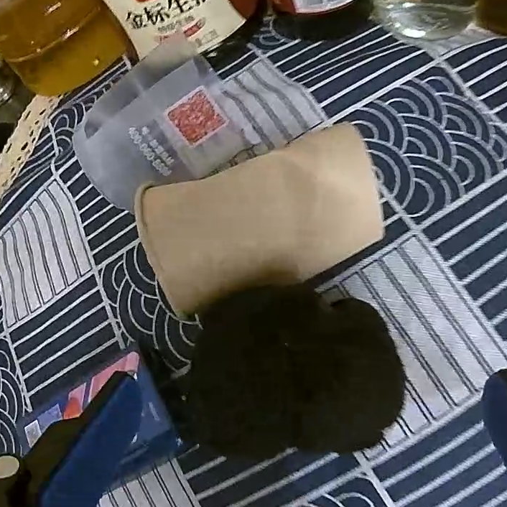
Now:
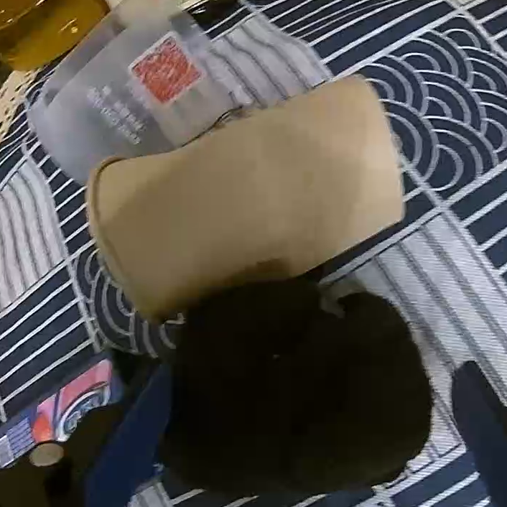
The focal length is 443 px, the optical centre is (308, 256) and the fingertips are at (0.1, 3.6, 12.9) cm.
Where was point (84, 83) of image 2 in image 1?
[124, 122]
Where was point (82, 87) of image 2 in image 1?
[122, 125]
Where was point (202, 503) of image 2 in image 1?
[212, 477]
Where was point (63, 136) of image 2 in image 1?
[104, 164]
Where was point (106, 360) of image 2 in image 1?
[135, 353]
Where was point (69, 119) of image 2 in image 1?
[110, 151]
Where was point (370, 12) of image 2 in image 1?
[360, 61]
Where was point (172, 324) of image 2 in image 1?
[189, 324]
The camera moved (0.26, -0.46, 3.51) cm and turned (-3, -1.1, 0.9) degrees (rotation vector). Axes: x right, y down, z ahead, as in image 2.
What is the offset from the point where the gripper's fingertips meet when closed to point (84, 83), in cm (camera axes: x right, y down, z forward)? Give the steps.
Same point in image 1: (124, 122)
Lens distortion: too large to triangulate
Depth by eye ~ 13.6 cm
Right of the camera ~ -8.1 cm
Down from the camera ~ -6.2 cm
Offset = (right, down, depth) - fingertips = (-8.1, -6.2, 13.6) - (0.1, 3.6, 12.9) = (-8.2, -9.8, 0.7) cm
Between the fingers? no
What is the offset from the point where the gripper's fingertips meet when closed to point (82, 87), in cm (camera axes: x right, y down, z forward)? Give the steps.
Same point in image 1: (122, 125)
Lens distortion: too large to triangulate
Depth by eye ~ 13.6 cm
Right of the camera ~ -8.2 cm
Down from the camera ~ -6.1 cm
Offset = (right, down, depth) - fingertips = (-8.2, -6.1, 13.6) - (0.1, 3.6, 12.9) = (-8.3, -9.7, 0.7) cm
Between the fingers? no
